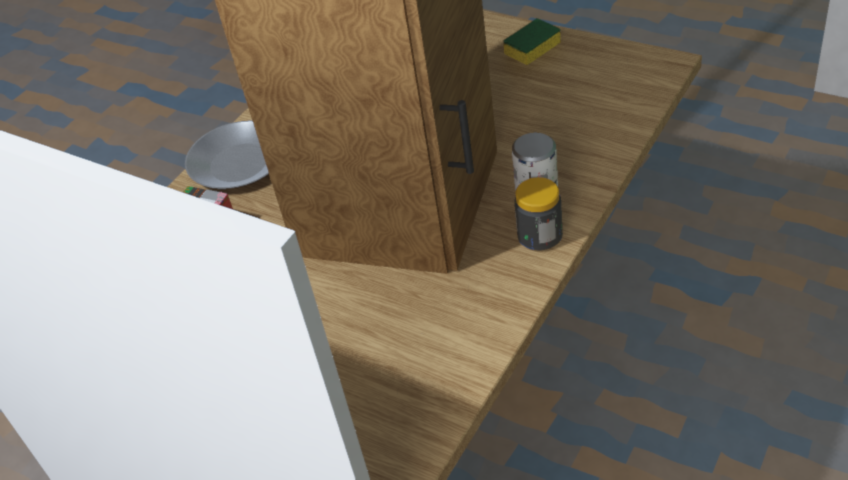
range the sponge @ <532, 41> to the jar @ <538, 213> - 1.7 ft.
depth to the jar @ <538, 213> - 4.9 ft.
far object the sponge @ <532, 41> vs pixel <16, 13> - Pixel <16, 13>.
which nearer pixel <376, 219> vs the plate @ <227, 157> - Pixel <376, 219>.
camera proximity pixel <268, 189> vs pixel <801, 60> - Pixel <268, 189>.
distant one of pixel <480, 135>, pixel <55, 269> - Pixel <480, 135>.
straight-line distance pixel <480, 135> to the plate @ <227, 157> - 1.6 ft.
